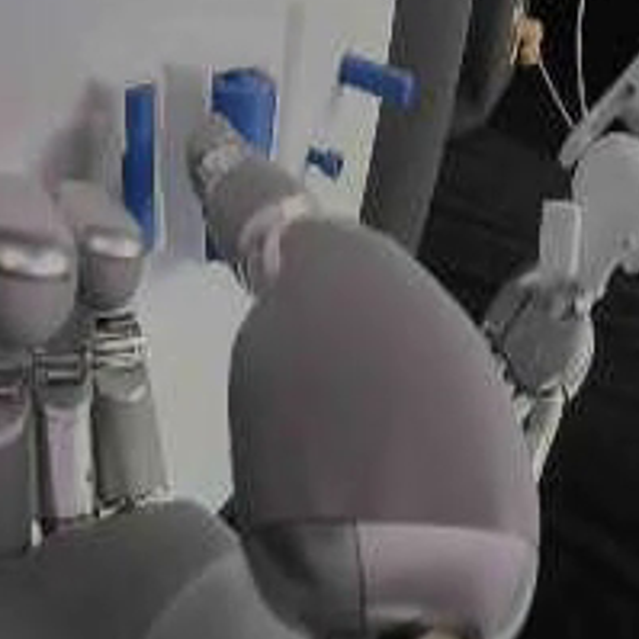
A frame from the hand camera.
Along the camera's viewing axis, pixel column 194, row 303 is 209 mm out.
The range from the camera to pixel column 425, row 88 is 479 mm.
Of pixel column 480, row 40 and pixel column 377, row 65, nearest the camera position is pixel column 377, row 65.
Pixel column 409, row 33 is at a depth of 373 mm.
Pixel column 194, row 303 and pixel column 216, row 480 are 173 mm apart.
